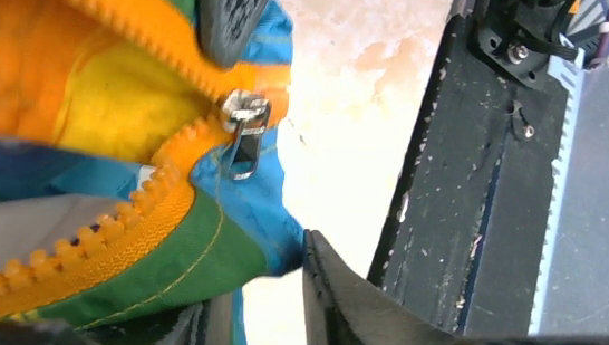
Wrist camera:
[request] how far away is point x=432, y=122 from the camera in this shot
In inches, please. Number only.
[reply] 11.8
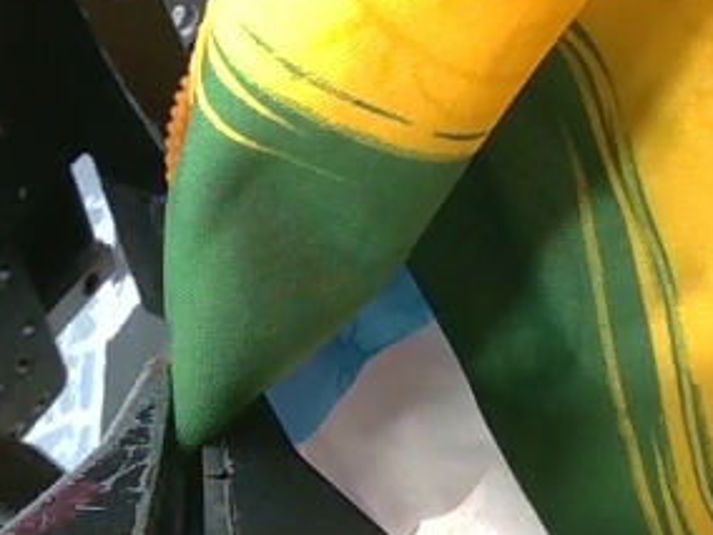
[request] how far away is point x=536, y=224 from the camera in this shot
In inches, please. Number only.
[reply] 4.7
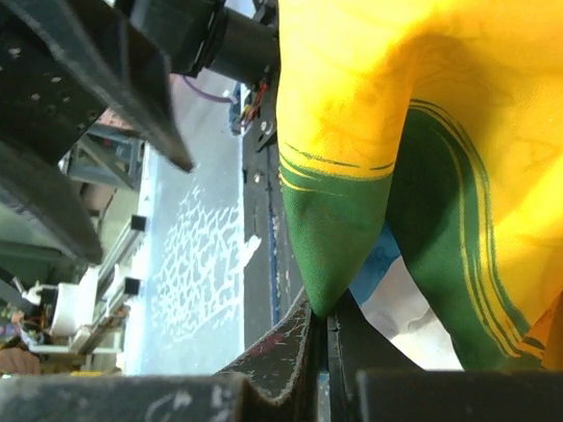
[request] how far away is point x=476, y=144 from the camera in this shot
In inches, please. Number only.
[reply] 3.9
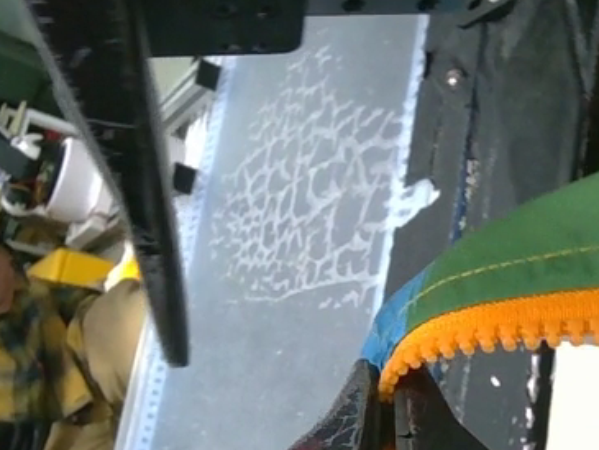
[request] how far away is point x=96, y=253 from the camera in this shot
In inches, please. Number only.
[reply] 43.1
